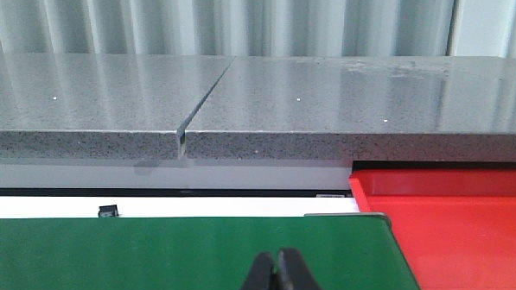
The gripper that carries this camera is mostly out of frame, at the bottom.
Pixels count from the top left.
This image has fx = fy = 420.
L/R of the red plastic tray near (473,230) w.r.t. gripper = Right.
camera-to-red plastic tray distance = 492 mm.
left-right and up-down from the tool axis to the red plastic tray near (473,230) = Right by 223 mm; down by 169 mm.
